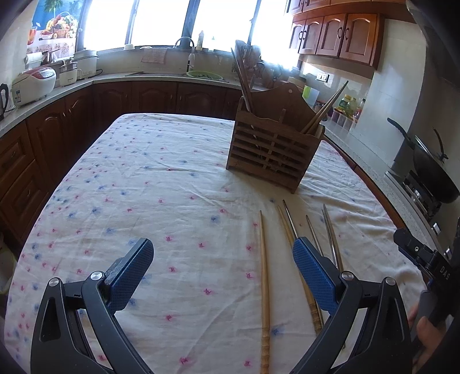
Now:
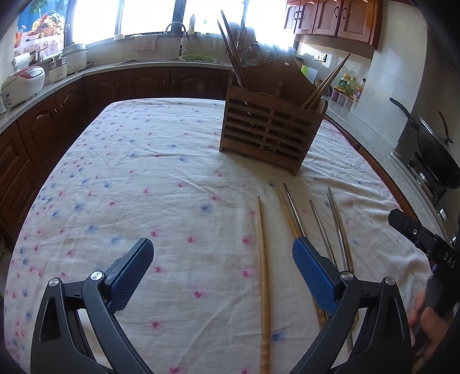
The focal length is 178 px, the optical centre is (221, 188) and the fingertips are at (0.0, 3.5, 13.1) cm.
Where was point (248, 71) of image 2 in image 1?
[255, 97]
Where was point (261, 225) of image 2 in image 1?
[262, 235]
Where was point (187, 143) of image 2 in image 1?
[196, 159]
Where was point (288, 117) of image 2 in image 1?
[289, 141]
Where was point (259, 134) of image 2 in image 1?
[263, 155]
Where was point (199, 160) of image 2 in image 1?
[208, 176]
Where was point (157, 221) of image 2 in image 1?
[171, 227]
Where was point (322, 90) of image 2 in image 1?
[321, 115]
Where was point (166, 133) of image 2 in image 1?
[177, 149]
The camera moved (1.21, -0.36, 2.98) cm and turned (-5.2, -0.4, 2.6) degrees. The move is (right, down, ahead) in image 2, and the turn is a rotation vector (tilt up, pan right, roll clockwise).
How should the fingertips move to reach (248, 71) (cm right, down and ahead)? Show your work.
Match in image 1: (255, 97)
Lens distortion: too large to triangulate
Estimated depth ≈ 24.9 cm
Right of the camera ≈ 4.5 cm
Down from the camera ≈ -19.7 cm
Offset = (right, down, depth) − fingertips = (4.5, -19.7, 24.9) − (0.0, 3.5, 13.1) = (4.5, -23.2, 11.8) cm
Between the fingers? no
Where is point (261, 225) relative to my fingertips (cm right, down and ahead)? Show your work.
Match in image 1: (262, 235)
Lens distortion: small
Without the rotation = (262, 235) rotated by (5.2, 0.4, -2.6) degrees = (264, 216)
Shift in y = 216 − 225 = -9 px, too small to triangulate
Estimated depth ≈ 19.9 cm
Right of the camera = (x − centre x) × depth ÷ focal length = (261 − 221) × 19.9 ÷ 178 = 4.5 cm
Down from the camera = (y − centre y) × depth ÷ focal length = (225 − 188) × 19.9 ÷ 178 = 4.1 cm
Offset = (right, down, depth) − fingertips = (4.5, 4.1, 19.9) − (0.0, 3.5, 13.1) = (4.5, 0.6, 6.8) cm
Between the fingers? no
